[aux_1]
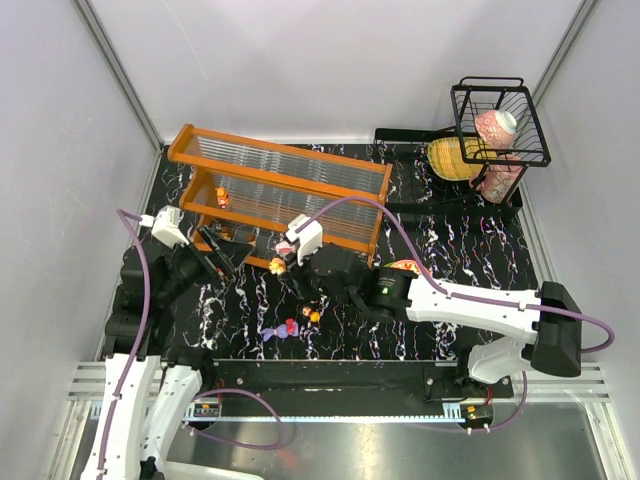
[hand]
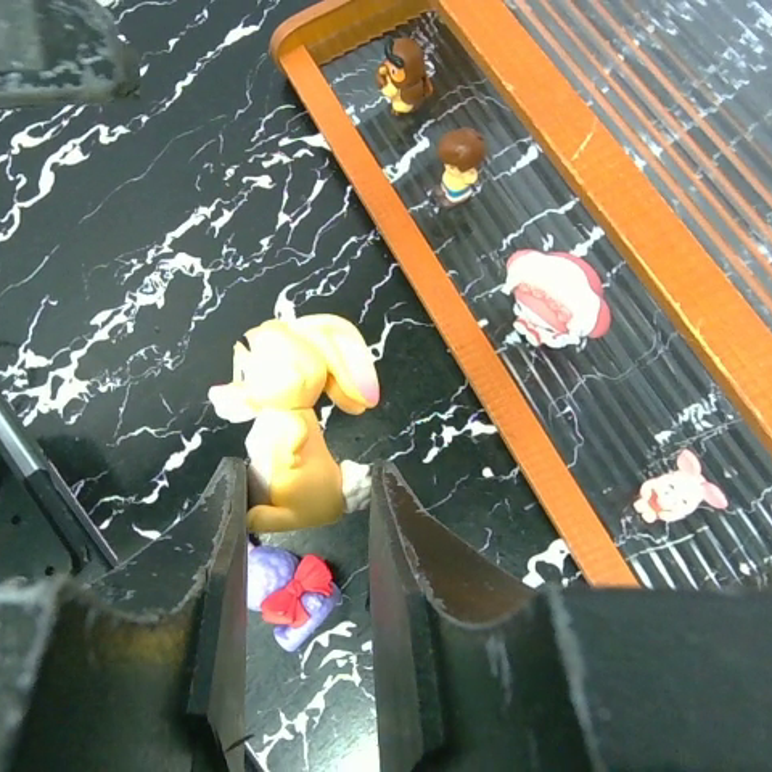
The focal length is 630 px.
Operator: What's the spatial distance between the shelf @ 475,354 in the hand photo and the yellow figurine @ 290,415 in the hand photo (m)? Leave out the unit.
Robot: 0.235
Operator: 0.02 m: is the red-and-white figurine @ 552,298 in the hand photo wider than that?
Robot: Yes.
